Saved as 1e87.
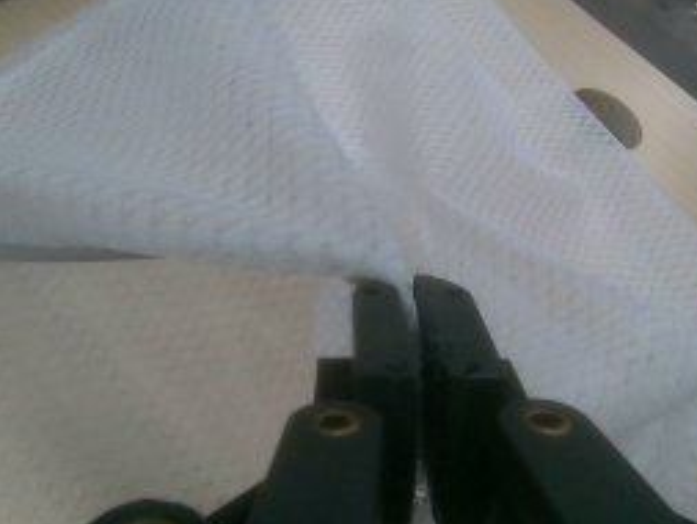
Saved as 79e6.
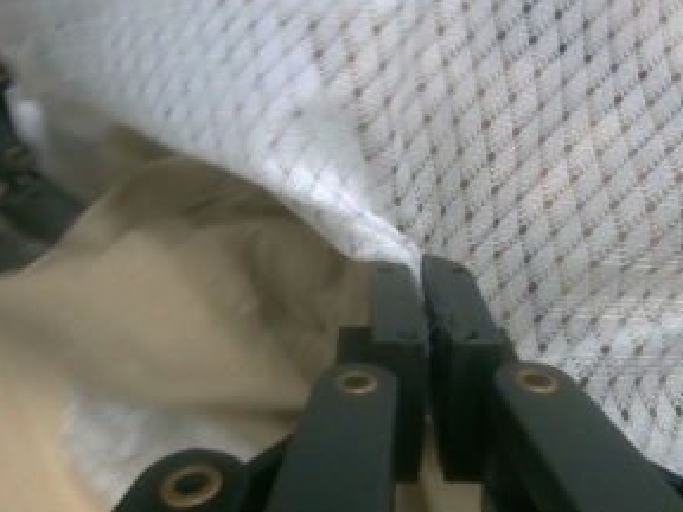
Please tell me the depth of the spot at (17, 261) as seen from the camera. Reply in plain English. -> The camera is 16 centimetres from the spot at (17, 261).
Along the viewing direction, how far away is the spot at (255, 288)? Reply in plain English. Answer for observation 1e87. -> The depth is 24 centimetres.
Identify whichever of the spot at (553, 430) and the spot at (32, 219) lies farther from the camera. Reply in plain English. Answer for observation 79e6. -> That's the spot at (32, 219).
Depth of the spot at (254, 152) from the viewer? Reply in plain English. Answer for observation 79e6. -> 11 centimetres from the camera.
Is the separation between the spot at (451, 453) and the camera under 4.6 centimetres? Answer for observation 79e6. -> No
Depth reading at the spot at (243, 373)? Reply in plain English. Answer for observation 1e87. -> Approximately 22 centimetres.
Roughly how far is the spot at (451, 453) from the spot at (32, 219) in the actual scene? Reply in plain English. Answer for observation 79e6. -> Straight line: 14 centimetres.
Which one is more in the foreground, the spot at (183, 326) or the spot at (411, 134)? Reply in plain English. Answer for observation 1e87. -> The spot at (183, 326) is closer to the camera.
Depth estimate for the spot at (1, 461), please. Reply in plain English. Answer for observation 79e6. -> Maybe 16 centimetres.
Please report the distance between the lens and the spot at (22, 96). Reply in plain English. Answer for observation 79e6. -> The camera is 15 centimetres from the spot at (22, 96).
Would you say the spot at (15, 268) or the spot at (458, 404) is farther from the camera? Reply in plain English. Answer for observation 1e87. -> the spot at (15, 268)
